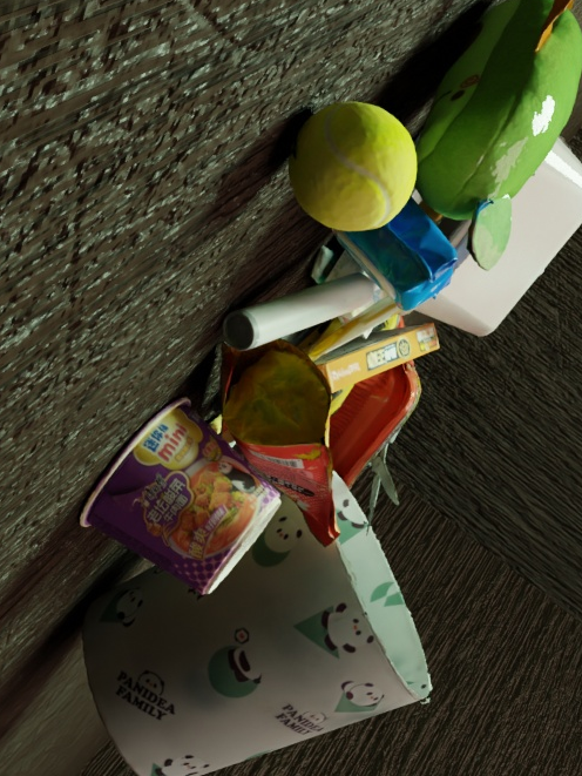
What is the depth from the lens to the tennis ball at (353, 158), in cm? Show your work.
Edge pixels: (288, 167), (417, 167)
True size parallel to the image plane ≈ 6.6 cm
Size in pixels = 417 - 288 = 129 px
Focal length ≈ 1080 px
Depth = focal length · true size / size in pixels = 1080 · 6.6 / 129 = 55.3 cm
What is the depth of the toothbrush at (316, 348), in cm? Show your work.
Edge pixels: (221, 389), (403, 322)
True size parallel to the image plane ≈ 15.0 cm
Size in pixels = √((403 - 221)² + (389 - 322)²) = 194 px
Depth = focal length · true size / size in pixels = 1080 · 15.0 / 194 = 83.5 cm
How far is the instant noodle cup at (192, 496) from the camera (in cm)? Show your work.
Edge pixels: (185, 399), (88, 527)
True size parallel to the image plane ≈ 10.8 cm
Size in pixels = √((185 - 88)² + (527 - 399)²) = 161 px
Depth = focal length · true size / size in pixels = 1080 · 10.8 / 161 = 72.4 cm
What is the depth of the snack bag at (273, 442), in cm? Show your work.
Edge pixels: (306, 353), (315, 537)
True size parallel to the image plane ≈ 13.6 cm
Size in pixels = √((315 - 306)² + (537 - 353)²) = 184 px
Depth = focal length · true size / size in pixels = 1080 · 13.6 / 184 = 79.8 cm
